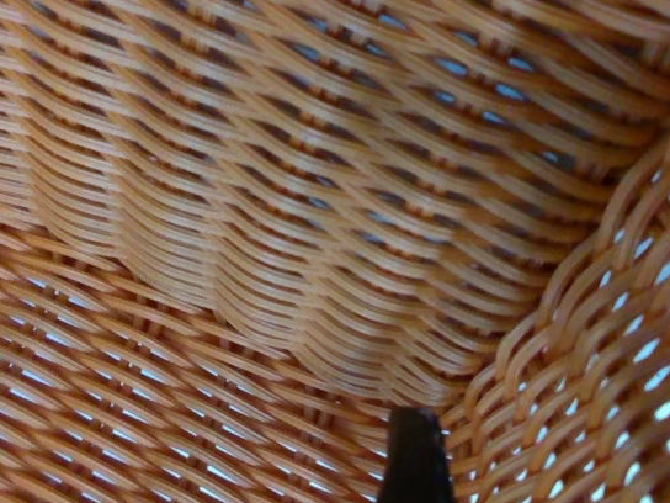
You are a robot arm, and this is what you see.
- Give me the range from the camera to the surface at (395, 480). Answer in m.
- Approximately 0.101 m
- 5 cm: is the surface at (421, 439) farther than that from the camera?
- Yep
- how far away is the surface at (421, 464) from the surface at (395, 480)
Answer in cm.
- Approximately 0.6 cm
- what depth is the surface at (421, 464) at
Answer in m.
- Approximately 0.104 m
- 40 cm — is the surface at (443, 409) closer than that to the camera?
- Yep
